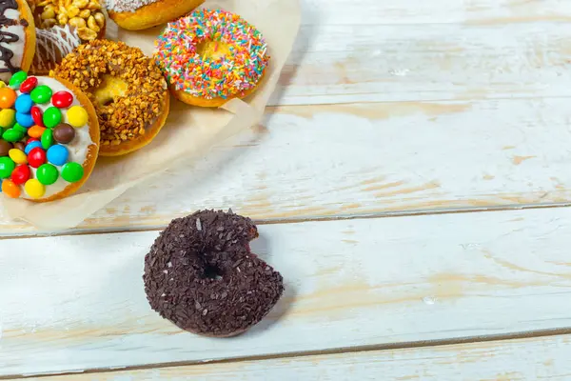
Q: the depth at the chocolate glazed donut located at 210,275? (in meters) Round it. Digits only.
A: 0.54
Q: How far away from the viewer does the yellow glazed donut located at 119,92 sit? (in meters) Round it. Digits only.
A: 0.58
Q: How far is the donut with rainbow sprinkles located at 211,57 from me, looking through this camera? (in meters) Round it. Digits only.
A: 0.61
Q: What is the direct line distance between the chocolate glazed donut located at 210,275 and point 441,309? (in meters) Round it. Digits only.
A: 0.15
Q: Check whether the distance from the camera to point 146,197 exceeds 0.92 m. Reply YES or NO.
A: NO
